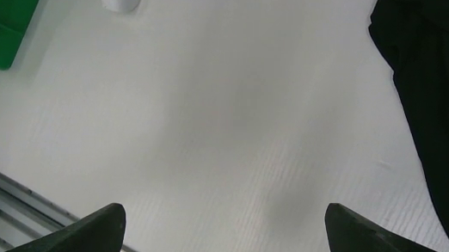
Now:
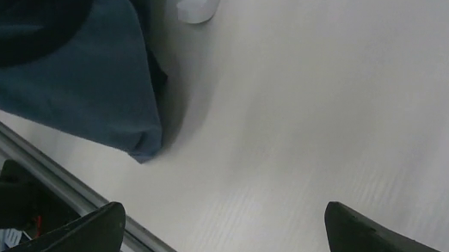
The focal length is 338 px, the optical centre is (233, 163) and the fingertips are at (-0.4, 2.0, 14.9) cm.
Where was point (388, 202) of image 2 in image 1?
[293, 180]
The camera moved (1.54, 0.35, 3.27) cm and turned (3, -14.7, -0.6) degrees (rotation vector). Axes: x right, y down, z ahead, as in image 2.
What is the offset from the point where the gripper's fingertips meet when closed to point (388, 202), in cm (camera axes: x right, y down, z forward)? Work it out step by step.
In image 1: (293, 180)
Lens distortion: small
With the camera's turn undone = (293, 180) rotated by (-3, 14.7, 0.6) degrees = (389, 201)
Disparity in x = 389 − 388 = 1 px, too small to triangulate
Depth by eye ≈ 24.7 cm
Right of the camera = (x − centre x) × depth / focal length = (388 − 233) × 24.7 / 338 = 11.3 cm
Down from the camera = (y − centre y) × depth / focal length = (202 − 163) × 24.7 / 338 = 2.8 cm
From the fingertips = (right, down, depth) − fingertips = (11.3, 2.8, 24.7) − (-0.4, 2.0, 14.9) = (11.7, 0.8, 9.8) cm
Is that point where the fingertips would close? no
